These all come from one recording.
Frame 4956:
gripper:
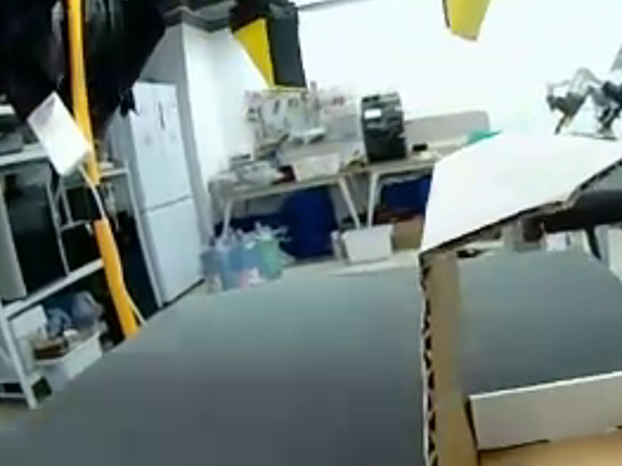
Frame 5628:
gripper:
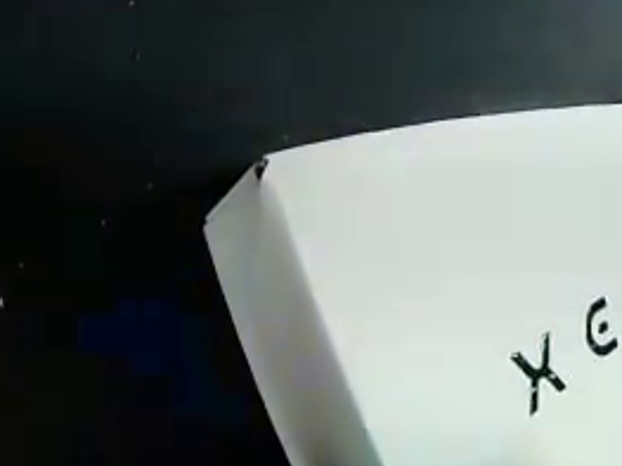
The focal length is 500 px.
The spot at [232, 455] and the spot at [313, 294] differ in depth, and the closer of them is the spot at [313, 294].
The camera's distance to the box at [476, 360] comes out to 0.09 meters.
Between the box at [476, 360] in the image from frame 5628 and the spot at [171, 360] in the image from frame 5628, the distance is 0.07 meters.
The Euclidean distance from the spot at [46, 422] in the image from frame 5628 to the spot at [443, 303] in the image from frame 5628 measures 0.09 meters.
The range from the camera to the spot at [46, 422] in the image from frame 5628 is 0.10 meters.
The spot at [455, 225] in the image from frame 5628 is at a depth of 0.10 meters.
